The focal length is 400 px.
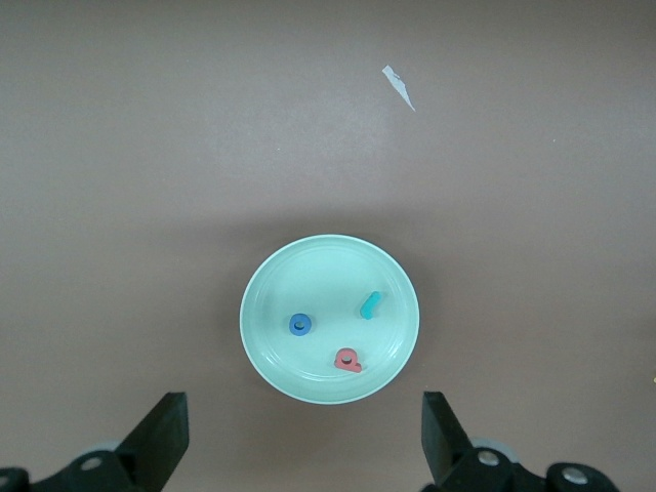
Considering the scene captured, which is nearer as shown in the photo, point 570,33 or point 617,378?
point 570,33

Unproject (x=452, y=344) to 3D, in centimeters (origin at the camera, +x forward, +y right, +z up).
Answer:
(47.7, 14.6, -11.4)

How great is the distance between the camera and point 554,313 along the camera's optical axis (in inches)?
18.71

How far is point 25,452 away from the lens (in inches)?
18.78

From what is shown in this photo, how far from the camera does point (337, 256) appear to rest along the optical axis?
444 mm

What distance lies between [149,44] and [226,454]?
0.476 meters

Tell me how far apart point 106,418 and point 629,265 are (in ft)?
2.145

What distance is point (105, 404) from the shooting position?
1.547 feet

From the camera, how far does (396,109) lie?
426mm

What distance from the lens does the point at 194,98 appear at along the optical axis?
41.5 centimetres

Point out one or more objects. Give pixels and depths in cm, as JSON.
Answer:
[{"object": "white paper scrap", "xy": [399, 87], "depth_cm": 42.2}]

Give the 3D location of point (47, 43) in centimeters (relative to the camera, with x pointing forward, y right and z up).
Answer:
(40.0, -28.7, 21.0)

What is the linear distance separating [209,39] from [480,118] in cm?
29.8

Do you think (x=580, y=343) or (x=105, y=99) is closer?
(x=105, y=99)

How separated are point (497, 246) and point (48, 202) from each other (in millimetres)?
502

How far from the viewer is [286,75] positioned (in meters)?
0.415

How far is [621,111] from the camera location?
43.6 cm

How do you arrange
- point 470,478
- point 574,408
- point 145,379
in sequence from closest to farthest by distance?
point 470,478 < point 145,379 < point 574,408
